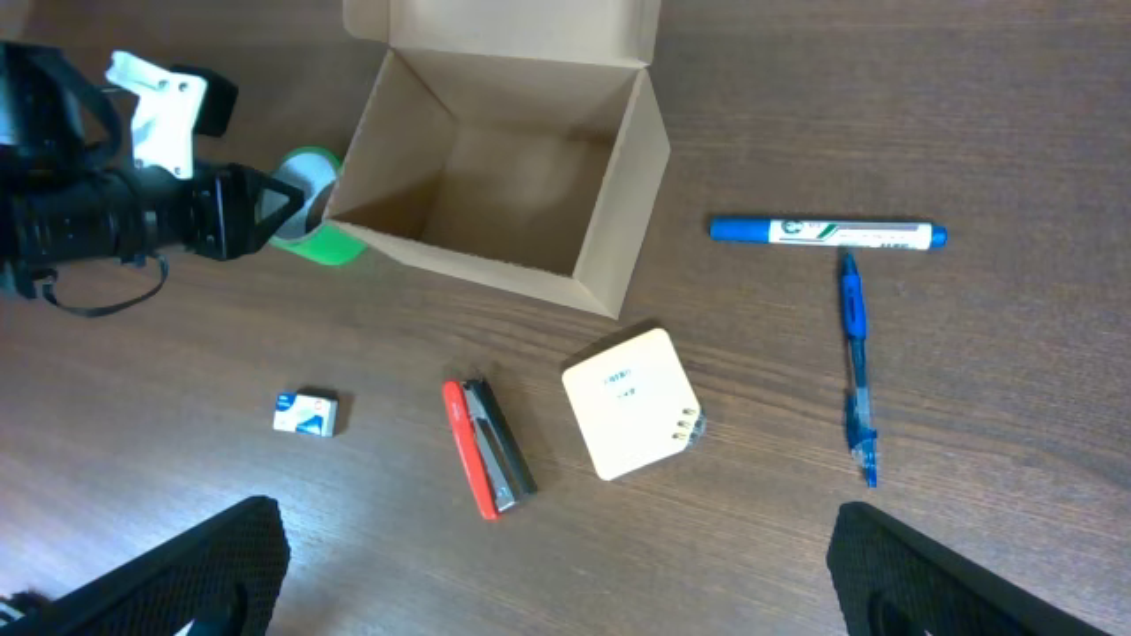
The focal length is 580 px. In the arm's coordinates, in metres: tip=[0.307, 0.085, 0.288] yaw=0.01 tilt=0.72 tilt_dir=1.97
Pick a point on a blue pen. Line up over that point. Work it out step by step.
Blue pen: pixel (857, 408)
Going straight down, the gripper lands at: (706, 470)
Gap right in the picture ≈ 0.092 m
Gap up in the picture ≈ 0.037 m
Picture right, in the arm's axes = (cos(yaw), sin(yaw)) = (cos(0.01), sin(0.01)) = (1.000, 0.010)
Picture up, in the arm's axes = (-sin(yaw), cos(yaw)) = (-0.010, 1.000)
Move = gap right * picture right + gap up * picture up = 0.092 * (1.000, 0.010) + 0.037 * (-0.010, 1.000) = (0.092, 0.038) m
Target = tip + move = (0.307, 0.085) + (0.092, 0.038) = (0.399, 0.123) m
Length of the move = sqrt(0.092^2 + 0.038^2) = 0.100 m
Already lined up (within 0.02 m)? 0.100 >= 0.02, so no
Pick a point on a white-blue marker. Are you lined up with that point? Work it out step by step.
White-blue marker: pixel (732, 228)
Going straight down, the gripper lands at: (706, 470)
Gap right in the picture ≈ 0.027 m
Gap up in the picture ≈ 0.158 m
Picture right, in the arm's axes = (cos(yaw), sin(yaw)) = (cos(0.01), sin(0.01)) = (1.000, 0.010)
Picture up, in the arm's axes = (-sin(yaw), cos(yaw)) = (-0.010, 1.000)
Move = gap right * picture right + gap up * picture up = 0.027 * (1.000, 0.010) + 0.158 * (-0.010, 1.000) = (0.025, 0.158) m
Target = tip + move = (0.307, 0.085) + (0.025, 0.158) = (0.332, 0.243) m
Length of the move = sqrt(0.025^2 + 0.158^2) = 0.160 m
Lined up (within 0.02 m)? 0.160 >= 0.02, so no
